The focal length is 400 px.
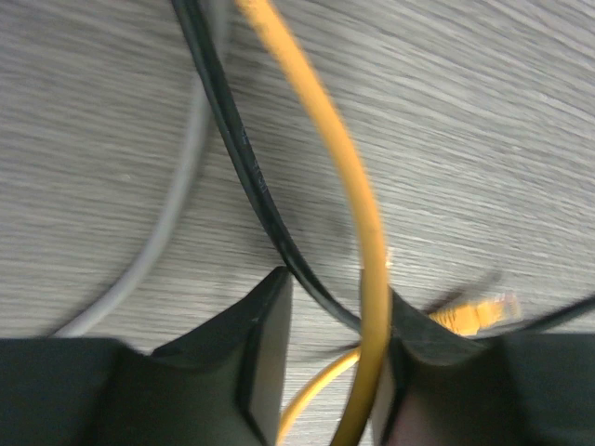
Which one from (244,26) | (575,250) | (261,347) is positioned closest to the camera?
(261,347)

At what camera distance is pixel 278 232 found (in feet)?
0.46

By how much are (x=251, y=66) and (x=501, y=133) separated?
89mm

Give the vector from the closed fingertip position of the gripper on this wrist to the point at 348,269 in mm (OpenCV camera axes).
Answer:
(11, 0, 12)

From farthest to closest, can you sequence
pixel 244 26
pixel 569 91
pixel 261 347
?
pixel 569 91, pixel 244 26, pixel 261 347

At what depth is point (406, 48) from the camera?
114 millimetres

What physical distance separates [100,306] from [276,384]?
8.1cm

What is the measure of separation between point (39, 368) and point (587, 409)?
44 millimetres

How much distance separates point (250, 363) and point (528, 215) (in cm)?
14.2

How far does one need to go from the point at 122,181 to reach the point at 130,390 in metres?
0.10

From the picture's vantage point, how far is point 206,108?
115 millimetres

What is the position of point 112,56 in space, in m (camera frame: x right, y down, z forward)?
(-0.046, -0.042, 0.104)

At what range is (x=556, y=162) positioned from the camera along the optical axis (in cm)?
14.8

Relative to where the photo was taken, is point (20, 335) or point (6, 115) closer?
point (6, 115)

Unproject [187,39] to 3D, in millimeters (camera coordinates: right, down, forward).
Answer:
(-28, -46, 103)

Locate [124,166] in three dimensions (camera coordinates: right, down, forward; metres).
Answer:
(-0.050, -0.016, 0.121)

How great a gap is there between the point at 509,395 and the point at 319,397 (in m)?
0.20

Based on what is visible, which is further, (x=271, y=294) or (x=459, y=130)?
(x=459, y=130)

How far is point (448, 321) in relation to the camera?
0.18m

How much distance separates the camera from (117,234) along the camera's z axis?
13.4 centimetres

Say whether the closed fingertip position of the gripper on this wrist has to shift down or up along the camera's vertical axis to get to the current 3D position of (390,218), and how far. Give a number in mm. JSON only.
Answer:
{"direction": "up", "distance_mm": 20}

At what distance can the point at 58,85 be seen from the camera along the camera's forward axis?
106mm

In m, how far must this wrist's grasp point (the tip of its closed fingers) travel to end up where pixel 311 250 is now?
0.01

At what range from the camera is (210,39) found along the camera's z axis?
4.11 inches

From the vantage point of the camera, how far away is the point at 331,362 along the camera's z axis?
0.20m

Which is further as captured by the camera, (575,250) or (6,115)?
(575,250)

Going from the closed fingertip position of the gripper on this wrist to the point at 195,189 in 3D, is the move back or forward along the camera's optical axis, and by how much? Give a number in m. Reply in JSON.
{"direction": "back", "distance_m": 0.020}
